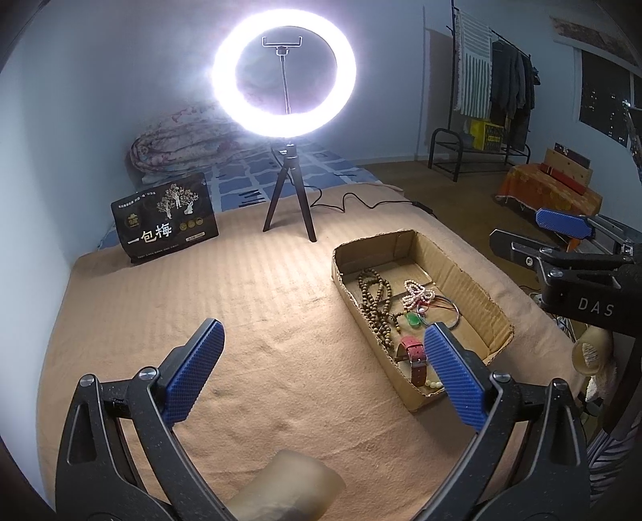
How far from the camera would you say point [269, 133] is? 42.1 centimeters
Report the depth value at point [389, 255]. 43.1 centimeters
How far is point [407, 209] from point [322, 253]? 28.8 centimeters
